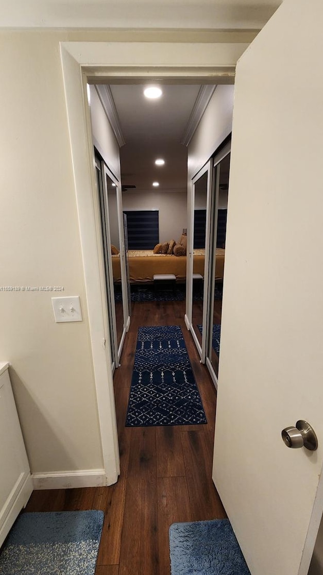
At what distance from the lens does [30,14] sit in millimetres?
811

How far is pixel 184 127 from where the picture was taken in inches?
107

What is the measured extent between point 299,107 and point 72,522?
6.52 ft

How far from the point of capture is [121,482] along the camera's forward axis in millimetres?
1384

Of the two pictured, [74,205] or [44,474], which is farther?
[44,474]

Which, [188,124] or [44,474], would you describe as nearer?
[44,474]

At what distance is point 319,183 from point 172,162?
4355 mm

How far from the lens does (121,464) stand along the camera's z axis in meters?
1.49

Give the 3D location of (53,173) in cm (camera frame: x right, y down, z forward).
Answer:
(-46, -49, 97)

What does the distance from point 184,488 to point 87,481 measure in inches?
23.0

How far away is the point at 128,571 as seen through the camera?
101 centimetres

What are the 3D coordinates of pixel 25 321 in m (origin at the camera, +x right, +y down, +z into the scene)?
(-0.67, 0.17, 1.11)

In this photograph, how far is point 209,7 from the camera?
805mm

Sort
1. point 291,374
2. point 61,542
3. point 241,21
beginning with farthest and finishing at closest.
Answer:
1. point 61,542
2. point 241,21
3. point 291,374

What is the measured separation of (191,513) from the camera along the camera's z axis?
1.22m

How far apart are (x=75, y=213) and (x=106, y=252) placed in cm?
103

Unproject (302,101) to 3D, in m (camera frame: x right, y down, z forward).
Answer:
(0.35, -0.46, 0.56)

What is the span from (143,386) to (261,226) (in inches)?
76.5

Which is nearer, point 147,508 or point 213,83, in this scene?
point 213,83

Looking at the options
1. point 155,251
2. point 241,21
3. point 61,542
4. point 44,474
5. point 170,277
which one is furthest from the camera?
point 155,251

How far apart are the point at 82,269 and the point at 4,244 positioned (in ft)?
1.16

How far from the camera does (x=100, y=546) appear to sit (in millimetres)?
1092

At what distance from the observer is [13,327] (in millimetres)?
1110
